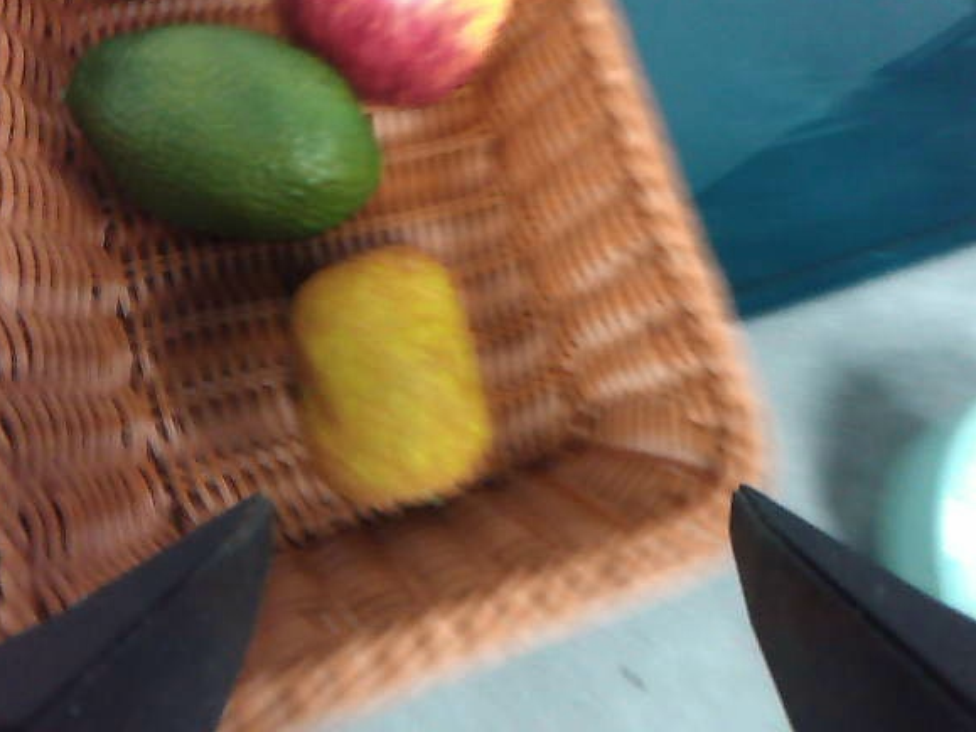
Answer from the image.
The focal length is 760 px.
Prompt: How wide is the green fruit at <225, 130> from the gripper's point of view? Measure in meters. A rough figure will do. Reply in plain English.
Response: Measured across, the green fruit at <225, 130> comes to 0.06 meters.

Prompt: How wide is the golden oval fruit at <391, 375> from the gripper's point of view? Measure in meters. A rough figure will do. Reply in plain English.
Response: Measured across, the golden oval fruit at <391, 375> comes to 0.05 meters.

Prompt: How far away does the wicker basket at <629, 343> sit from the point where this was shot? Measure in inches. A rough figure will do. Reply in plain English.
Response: The distance from the camera to the wicker basket at <629, 343> is 9 inches.

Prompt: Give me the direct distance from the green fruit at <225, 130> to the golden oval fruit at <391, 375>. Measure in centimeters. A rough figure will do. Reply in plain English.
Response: The actual distance between the green fruit at <225, 130> and the golden oval fruit at <391, 375> is close to 8 centimeters.

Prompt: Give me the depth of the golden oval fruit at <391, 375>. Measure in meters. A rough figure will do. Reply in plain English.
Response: The estimated depth of the golden oval fruit at <391, 375> from the camera is 0.20 meters.

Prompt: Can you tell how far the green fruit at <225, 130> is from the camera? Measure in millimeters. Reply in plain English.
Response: The range from the camera to the green fruit at <225, 130> is 199 millimeters.

